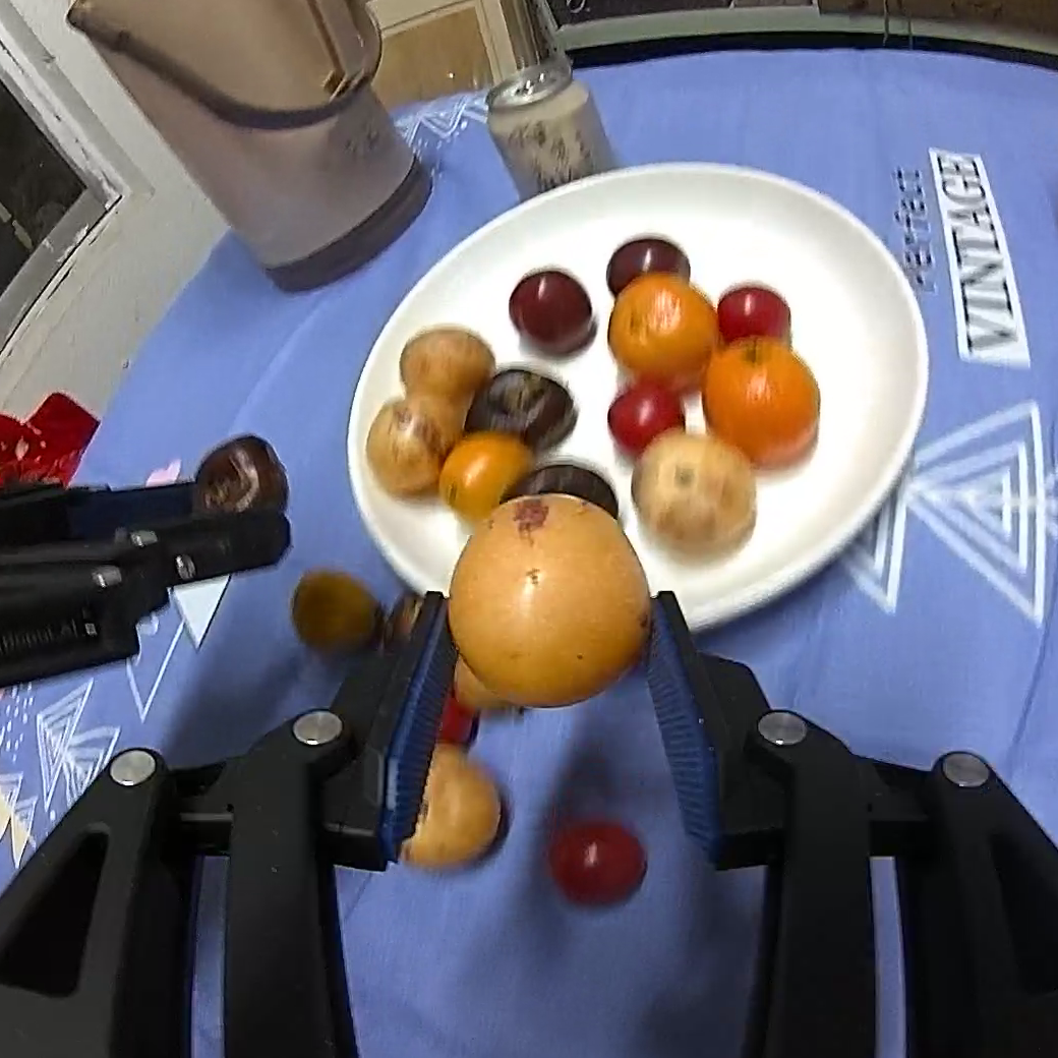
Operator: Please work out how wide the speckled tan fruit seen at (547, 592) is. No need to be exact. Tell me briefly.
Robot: 4 cm
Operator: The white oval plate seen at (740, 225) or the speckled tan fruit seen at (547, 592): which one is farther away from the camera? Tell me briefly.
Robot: The white oval plate is more distant.
